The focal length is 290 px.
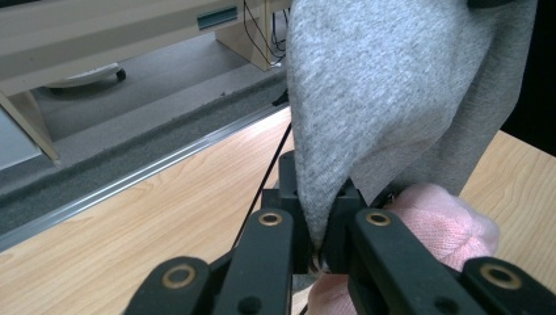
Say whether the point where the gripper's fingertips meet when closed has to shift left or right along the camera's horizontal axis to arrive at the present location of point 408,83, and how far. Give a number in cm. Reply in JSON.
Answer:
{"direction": "right", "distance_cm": 2.7}

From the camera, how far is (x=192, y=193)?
0.389 meters

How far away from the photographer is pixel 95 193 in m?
1.100

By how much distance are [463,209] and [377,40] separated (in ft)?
0.347

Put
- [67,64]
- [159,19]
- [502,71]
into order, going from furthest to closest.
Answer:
[159,19] → [67,64] → [502,71]

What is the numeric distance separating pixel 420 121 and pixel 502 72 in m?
0.087

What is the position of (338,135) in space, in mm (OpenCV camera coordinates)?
(17, -6, 78)

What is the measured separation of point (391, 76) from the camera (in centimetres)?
7.9

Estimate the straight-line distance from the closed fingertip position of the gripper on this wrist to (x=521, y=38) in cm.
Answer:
12.1

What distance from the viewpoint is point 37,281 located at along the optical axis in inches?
12.21

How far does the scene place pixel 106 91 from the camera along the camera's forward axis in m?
1.543

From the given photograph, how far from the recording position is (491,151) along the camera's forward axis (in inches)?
17.52

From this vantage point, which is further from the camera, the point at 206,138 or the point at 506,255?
the point at 206,138

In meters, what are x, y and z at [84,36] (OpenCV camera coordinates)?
(-0.712, -0.446, 1.036)

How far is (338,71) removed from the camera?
3.05 inches

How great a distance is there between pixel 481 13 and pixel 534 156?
440 mm

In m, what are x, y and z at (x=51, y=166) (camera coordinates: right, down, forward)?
(-0.952, 0.035, 1.185)

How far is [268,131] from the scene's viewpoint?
0.474 m

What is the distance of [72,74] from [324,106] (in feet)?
4.326

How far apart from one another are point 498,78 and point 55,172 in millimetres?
1456

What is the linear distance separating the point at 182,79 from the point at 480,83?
1.662 meters

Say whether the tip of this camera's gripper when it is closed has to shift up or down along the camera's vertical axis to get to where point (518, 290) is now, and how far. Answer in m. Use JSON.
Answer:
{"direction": "down", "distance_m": 0.017}

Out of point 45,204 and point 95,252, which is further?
point 45,204

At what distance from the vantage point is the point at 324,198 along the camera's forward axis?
0.081 meters

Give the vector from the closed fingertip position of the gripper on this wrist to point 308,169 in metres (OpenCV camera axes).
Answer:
(-0.001, -0.004, -0.033)

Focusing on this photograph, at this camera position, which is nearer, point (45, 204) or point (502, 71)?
point (502, 71)

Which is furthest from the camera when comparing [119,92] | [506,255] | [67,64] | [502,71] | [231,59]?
[231,59]
